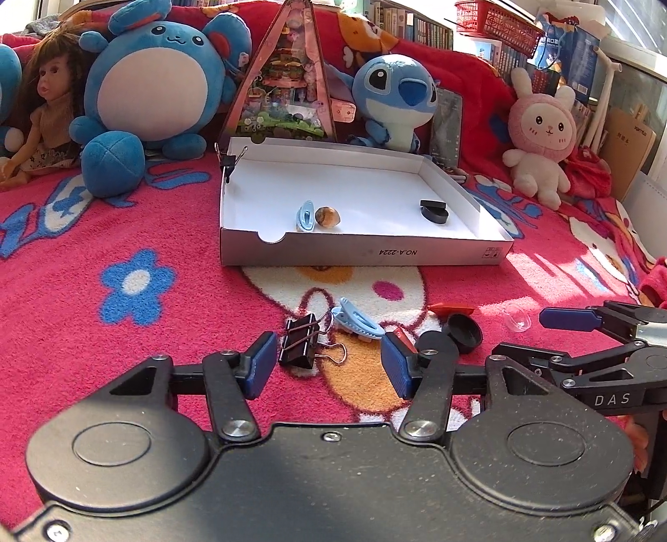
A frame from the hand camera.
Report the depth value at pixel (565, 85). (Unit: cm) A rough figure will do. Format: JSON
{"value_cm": 52}
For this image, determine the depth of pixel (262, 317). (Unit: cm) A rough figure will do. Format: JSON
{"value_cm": 21}
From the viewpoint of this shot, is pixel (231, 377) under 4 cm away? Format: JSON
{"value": false}
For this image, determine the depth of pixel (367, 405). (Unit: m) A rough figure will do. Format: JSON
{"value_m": 0.17}
